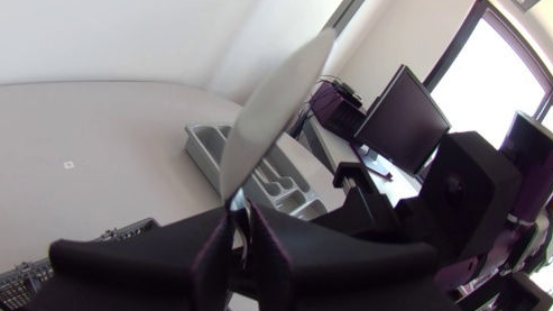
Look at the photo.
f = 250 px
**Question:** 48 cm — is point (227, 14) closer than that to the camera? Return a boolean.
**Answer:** false

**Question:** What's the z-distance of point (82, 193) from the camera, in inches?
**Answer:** 12.5 in

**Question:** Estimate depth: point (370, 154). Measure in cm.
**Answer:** 152.5 cm

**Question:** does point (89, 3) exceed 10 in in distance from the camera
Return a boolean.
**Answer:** true

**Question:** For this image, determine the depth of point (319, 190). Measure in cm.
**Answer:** 82.6 cm

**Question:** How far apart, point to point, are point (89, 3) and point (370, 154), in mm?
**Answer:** 1560 mm

